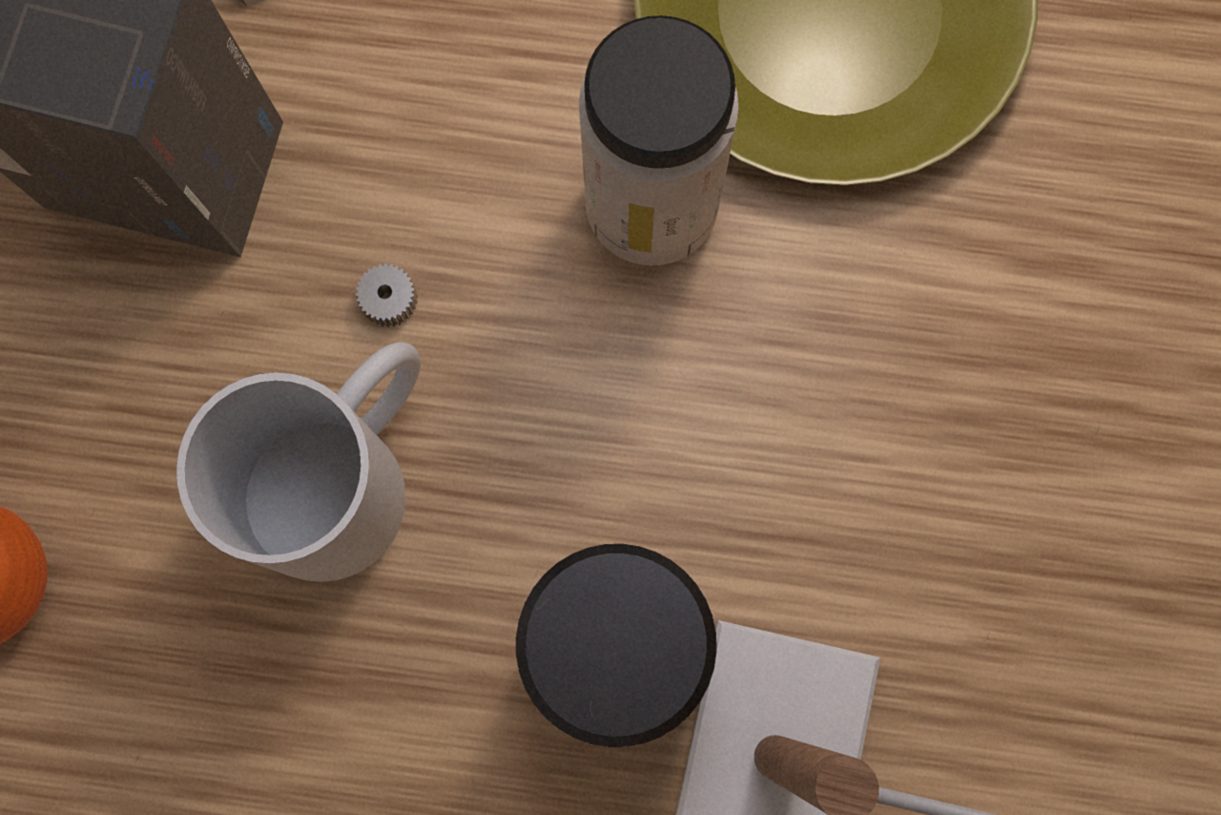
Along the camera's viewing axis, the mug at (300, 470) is 66.7 centimetres out.
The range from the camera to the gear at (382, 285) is 67.3 centimetres.
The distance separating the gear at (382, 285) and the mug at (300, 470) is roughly 9.0 centimetres.
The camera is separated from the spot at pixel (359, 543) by 60.7 centimetres.
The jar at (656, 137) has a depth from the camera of 54.9 centimetres.
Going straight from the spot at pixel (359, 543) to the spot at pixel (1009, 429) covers 29.1 centimetres.
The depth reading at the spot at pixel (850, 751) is 63.2 centimetres.
